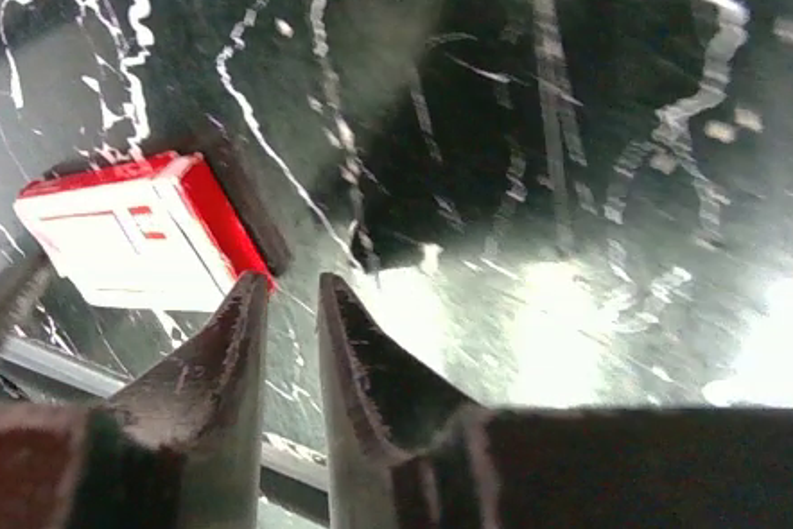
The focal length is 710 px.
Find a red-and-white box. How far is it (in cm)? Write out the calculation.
Location: (146, 235)
Opposite edges: (100, 170), (182, 309)
Size in the image = √((182 - 100)² + (309 - 170)²) = 161 px
Physical size ≈ 4.1 cm
Distance from the camera = focal length · physical size / size in the image = 710 · 4.1 / 161 = 18.1 cm
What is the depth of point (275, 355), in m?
0.193
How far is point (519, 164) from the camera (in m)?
0.113
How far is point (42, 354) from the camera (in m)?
0.303
